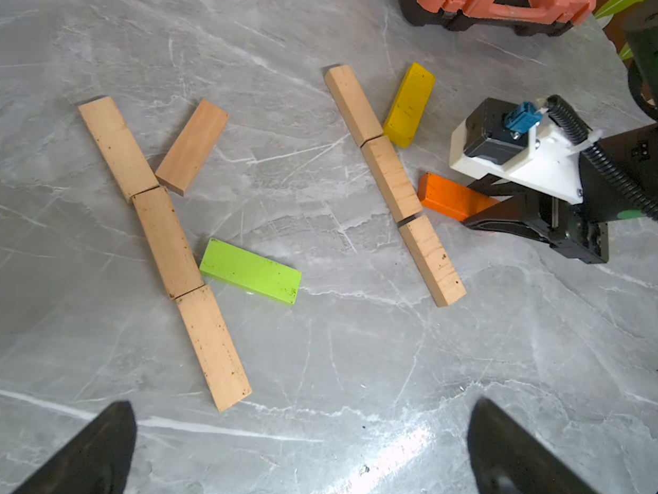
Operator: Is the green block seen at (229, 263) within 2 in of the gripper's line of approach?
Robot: no
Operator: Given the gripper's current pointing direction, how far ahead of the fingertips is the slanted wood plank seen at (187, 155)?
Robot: 21 cm
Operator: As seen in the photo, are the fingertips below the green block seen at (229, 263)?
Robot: yes
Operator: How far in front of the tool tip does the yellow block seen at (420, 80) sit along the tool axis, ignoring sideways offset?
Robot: 34 cm
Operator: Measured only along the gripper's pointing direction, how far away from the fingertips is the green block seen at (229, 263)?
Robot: 16 cm
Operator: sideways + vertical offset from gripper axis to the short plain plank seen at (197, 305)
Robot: 7 cm to the left / 7 cm down
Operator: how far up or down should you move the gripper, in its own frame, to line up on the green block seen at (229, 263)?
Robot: 6 cm down
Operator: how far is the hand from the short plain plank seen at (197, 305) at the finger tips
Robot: 17 cm
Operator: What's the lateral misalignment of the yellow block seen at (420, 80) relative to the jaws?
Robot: 13 cm to the right
